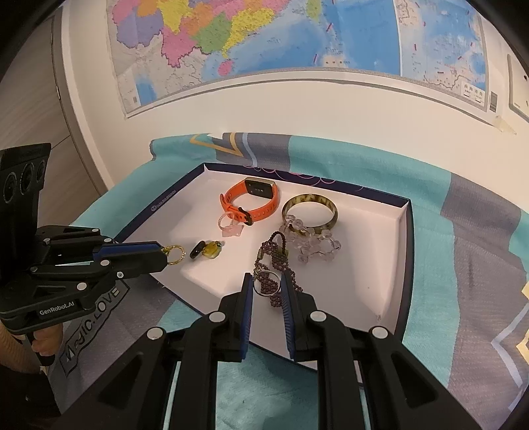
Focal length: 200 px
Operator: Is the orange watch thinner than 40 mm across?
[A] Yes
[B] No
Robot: [B]
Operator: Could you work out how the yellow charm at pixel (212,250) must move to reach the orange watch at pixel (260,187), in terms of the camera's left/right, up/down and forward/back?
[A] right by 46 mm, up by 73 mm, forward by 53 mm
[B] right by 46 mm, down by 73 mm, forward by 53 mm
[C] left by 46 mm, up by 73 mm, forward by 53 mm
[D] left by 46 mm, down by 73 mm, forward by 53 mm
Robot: [A]
